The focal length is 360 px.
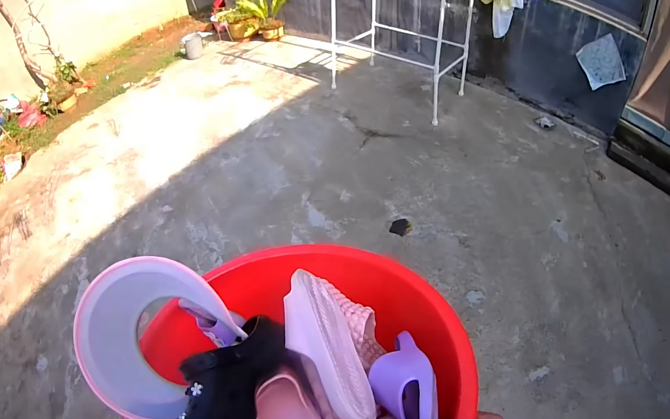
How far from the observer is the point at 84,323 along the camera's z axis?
0.360 meters

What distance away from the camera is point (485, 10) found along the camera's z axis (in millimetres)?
2631

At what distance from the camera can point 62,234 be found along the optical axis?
2.282 m

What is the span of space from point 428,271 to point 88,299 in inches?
67.77

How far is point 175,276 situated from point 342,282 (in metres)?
0.309

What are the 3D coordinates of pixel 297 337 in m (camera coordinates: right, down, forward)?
(-0.049, 0.166, 0.448)

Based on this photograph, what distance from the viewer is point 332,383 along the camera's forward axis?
38.6cm

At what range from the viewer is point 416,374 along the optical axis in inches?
15.28

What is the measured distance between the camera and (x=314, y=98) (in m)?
3.320

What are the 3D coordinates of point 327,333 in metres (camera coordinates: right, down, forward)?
(-0.010, 0.162, 0.455)

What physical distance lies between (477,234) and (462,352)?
5.568 ft

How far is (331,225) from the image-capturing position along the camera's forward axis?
6.899 ft

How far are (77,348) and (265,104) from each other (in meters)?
3.222

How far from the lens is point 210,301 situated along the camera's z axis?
1.479 feet

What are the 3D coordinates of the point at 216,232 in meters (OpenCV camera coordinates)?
(-0.725, 0.136, 2.132)

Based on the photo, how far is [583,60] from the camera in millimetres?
2615
